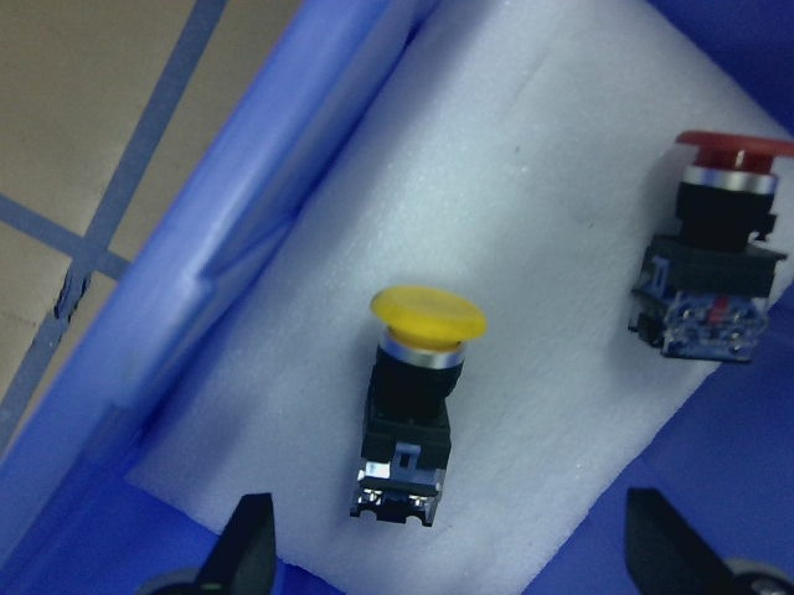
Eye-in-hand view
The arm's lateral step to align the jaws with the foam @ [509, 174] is 0.025 m to the right.
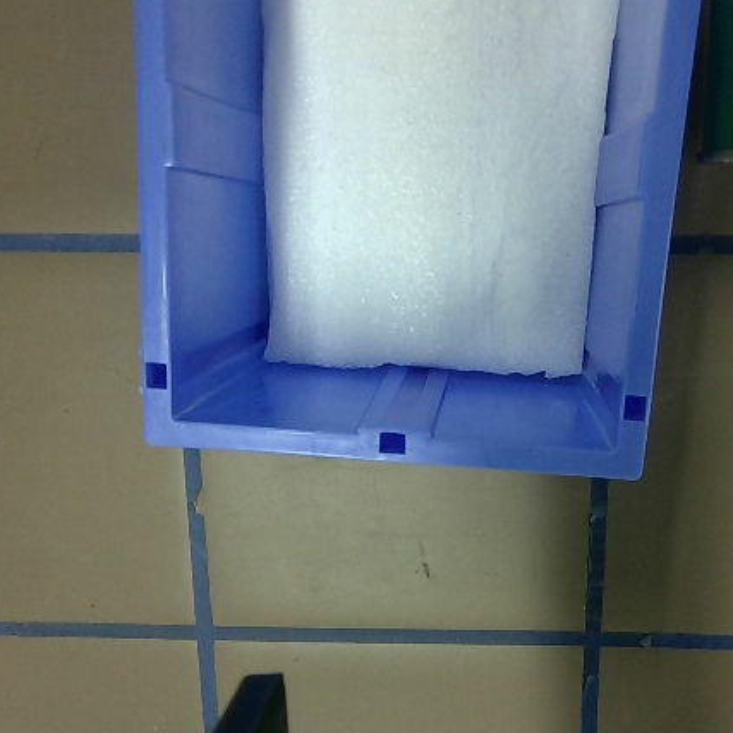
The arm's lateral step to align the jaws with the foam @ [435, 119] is 0.027 m to the left.
